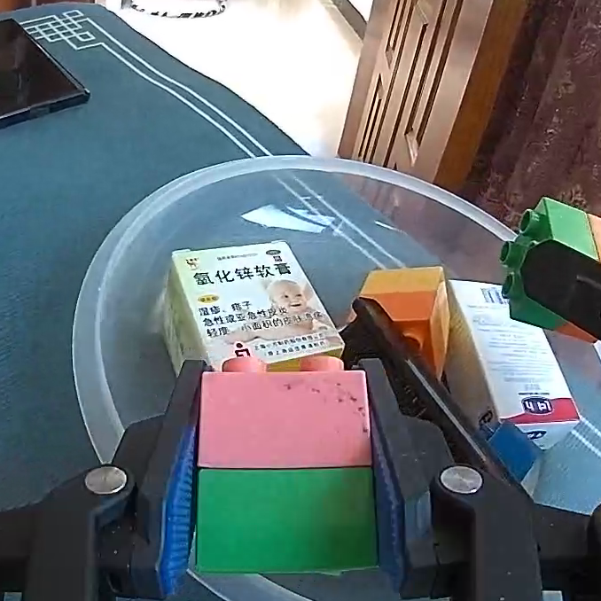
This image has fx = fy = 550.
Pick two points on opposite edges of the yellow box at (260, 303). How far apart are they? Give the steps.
True size ≈ 5.5 cm
Endpoints: (162, 312), (319, 299)
Apparent size = √((319 − 162)² + (312 − 299)²) = 158 px
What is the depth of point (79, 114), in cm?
33.2
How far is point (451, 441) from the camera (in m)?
0.146
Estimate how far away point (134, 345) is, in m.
0.181
